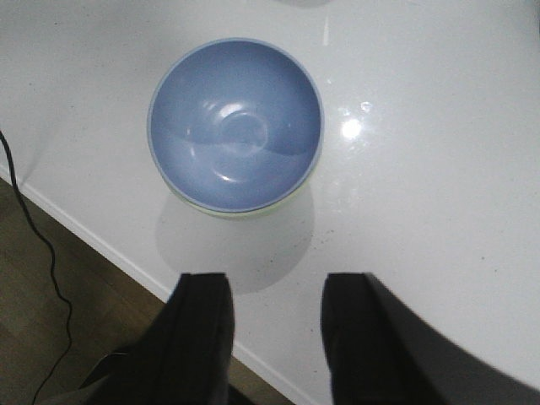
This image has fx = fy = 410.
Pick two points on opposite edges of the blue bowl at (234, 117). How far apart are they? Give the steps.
True size ~ 13.3 cm
Edges: (148, 125), (321, 125)
Size in the image = 321 - 148 = 173 px
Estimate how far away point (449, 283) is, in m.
0.33
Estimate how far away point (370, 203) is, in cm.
36.1
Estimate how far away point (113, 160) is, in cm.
40.1
